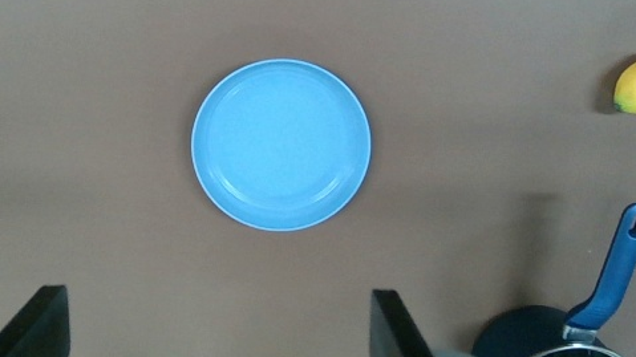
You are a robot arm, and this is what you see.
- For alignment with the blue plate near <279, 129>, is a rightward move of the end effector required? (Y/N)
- Y
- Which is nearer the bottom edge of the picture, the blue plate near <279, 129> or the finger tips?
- the finger tips
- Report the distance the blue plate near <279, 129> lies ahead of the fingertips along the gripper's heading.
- 42.1 centimeters
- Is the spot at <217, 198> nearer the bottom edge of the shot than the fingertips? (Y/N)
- N
